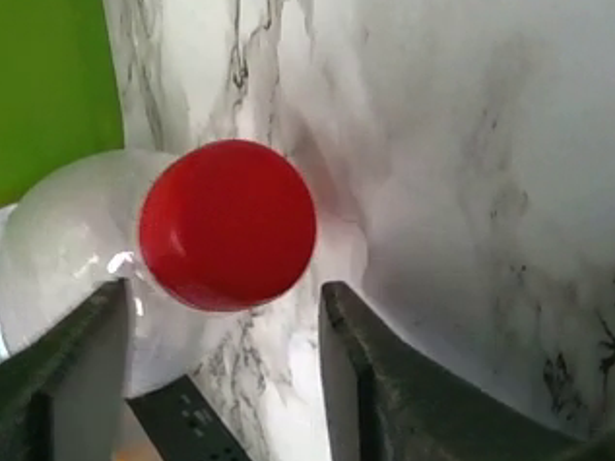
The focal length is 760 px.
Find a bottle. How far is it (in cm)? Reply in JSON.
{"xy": [206, 229], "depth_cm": 13.4}
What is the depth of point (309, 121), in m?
0.151
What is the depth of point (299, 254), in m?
0.138
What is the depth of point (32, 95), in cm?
24.4
